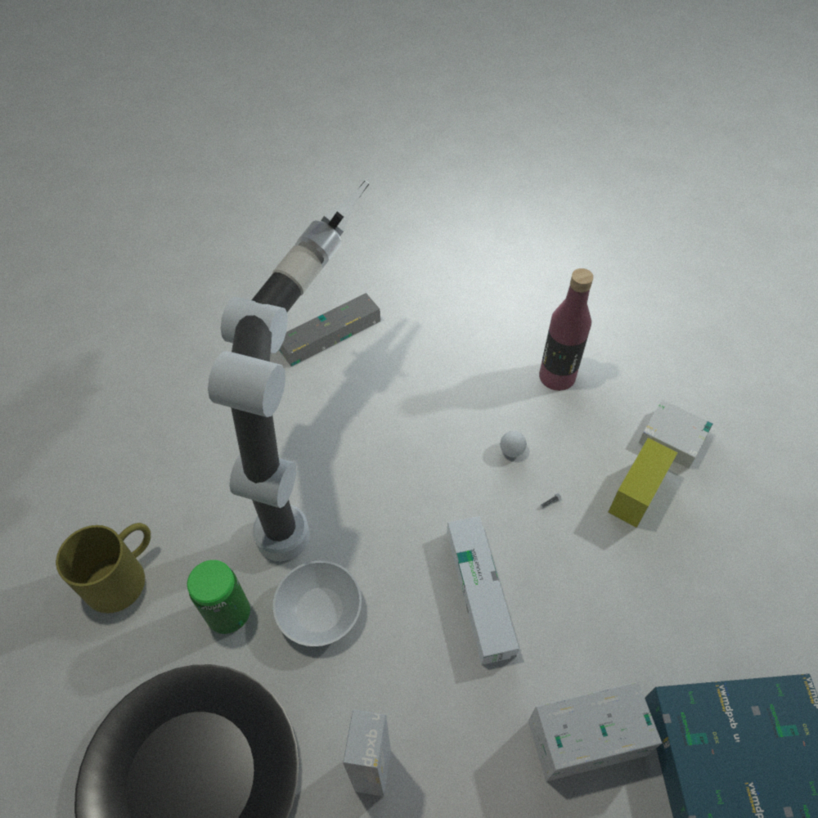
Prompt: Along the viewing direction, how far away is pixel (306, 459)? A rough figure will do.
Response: About 46 inches from the camera.

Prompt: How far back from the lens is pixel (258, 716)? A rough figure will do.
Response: Close to 37 inches.

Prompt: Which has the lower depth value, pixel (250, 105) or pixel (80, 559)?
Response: It looks like pixel (80, 559) is nearer.

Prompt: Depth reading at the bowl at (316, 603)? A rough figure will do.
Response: The camera is 41 inches from the bowl at (316, 603).

